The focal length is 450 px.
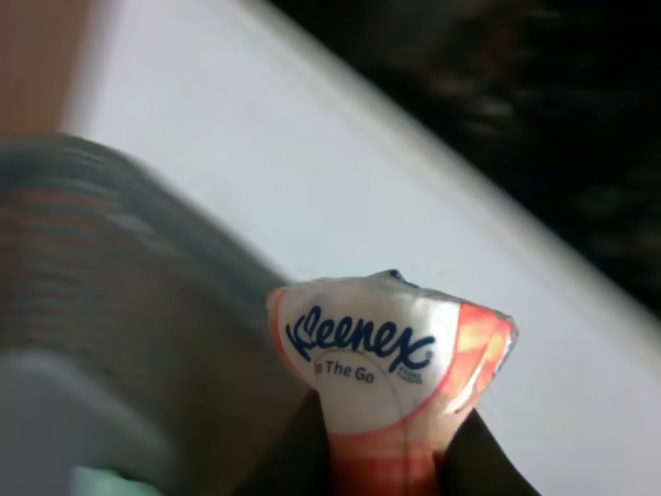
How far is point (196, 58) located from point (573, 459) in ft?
1.758

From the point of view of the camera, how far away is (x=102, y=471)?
42.0cm

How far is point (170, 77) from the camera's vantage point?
43.5 cm

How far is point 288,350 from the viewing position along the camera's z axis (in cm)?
8.2

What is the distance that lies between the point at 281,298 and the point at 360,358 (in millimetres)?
20

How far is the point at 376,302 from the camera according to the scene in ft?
0.249

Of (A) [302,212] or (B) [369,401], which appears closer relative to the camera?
(B) [369,401]

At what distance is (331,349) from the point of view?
78 millimetres

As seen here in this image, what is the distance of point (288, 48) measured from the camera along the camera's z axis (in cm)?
39.2

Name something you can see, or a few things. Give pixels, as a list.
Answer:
- grey mesh basket (54, 262)

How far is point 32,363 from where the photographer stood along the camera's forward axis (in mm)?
438

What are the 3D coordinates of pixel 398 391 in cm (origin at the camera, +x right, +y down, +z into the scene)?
(1.1, 2.3, 7.1)

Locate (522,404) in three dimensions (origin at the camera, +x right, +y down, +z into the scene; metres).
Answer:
(0.191, 0.156, 0.428)

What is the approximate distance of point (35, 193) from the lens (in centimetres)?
33.3

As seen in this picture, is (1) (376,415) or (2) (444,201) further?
(2) (444,201)

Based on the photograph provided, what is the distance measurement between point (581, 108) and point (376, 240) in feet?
0.971

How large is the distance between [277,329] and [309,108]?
0.346m

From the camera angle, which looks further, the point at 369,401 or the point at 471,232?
the point at 471,232
